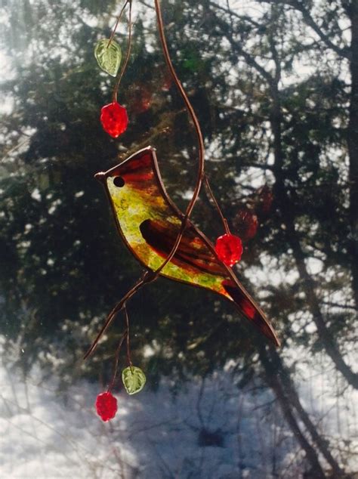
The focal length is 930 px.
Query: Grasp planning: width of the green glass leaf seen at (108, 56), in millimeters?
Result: 14 millimeters
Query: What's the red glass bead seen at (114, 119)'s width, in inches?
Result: 0.6 inches
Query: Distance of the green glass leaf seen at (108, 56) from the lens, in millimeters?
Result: 520 millimeters
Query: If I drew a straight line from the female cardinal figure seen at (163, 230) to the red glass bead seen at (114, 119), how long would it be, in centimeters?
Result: 6.7 centimeters
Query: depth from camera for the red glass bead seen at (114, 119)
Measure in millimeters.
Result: 514 millimeters
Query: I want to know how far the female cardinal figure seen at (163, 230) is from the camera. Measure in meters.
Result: 0.504 meters
